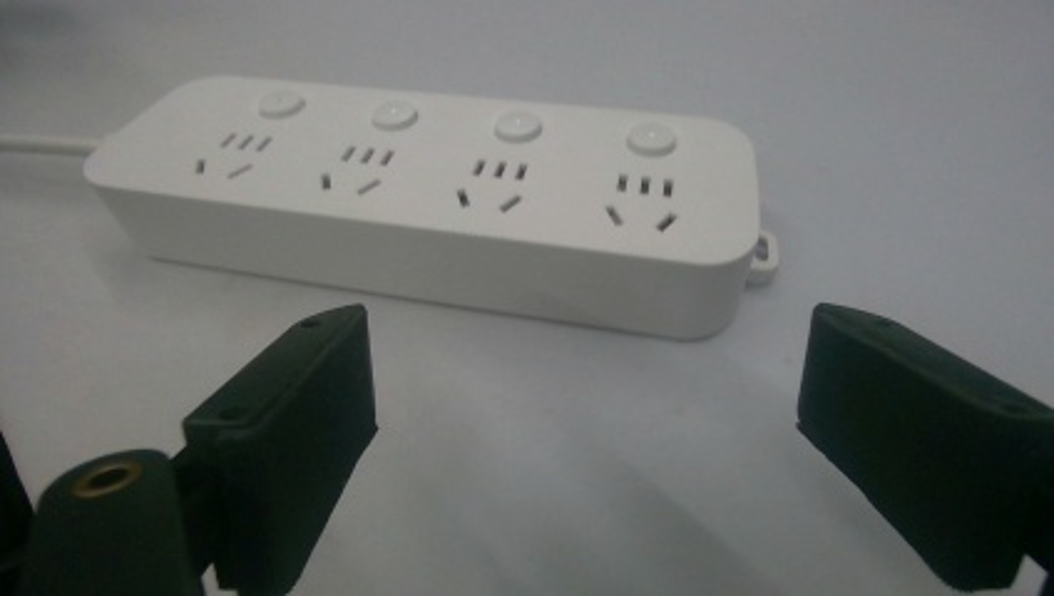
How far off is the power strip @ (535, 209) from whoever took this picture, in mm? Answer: 146 mm
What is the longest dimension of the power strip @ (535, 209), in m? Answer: 0.218 m
